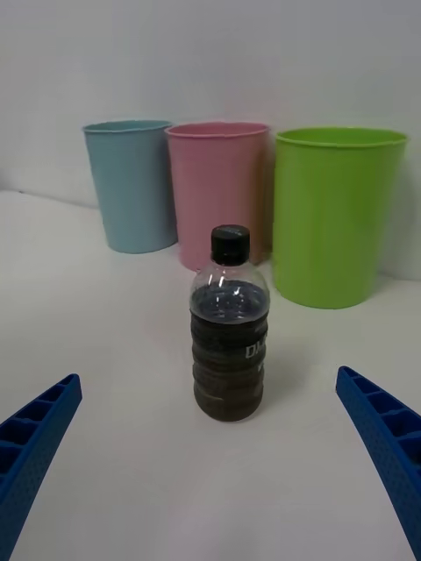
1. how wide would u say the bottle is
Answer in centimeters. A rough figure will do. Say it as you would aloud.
Six centimetres.
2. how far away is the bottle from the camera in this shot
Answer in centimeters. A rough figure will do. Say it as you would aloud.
Twenty-seven centimetres.
